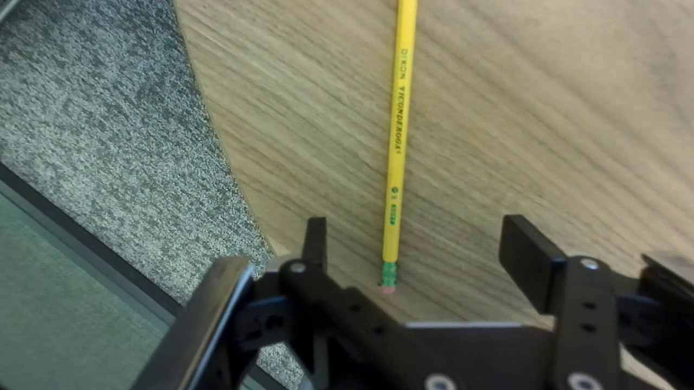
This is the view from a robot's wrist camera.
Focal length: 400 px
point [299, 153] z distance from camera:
20 cm
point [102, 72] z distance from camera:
96 cm
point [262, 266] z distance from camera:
107 cm
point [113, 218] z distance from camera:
112 cm
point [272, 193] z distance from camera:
21 cm
